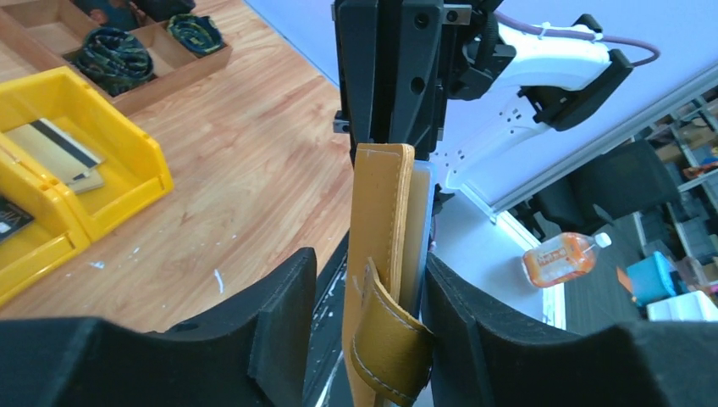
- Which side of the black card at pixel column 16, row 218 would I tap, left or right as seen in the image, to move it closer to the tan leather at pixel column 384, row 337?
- left
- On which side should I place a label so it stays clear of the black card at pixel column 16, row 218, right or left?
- right
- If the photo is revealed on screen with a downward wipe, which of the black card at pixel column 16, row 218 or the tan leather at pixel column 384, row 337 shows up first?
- the black card
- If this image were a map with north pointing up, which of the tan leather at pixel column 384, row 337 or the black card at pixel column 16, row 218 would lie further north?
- the black card
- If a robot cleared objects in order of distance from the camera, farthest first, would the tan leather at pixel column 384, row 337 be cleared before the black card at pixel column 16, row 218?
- no
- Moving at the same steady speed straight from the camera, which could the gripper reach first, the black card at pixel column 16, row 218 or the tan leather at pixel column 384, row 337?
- the tan leather
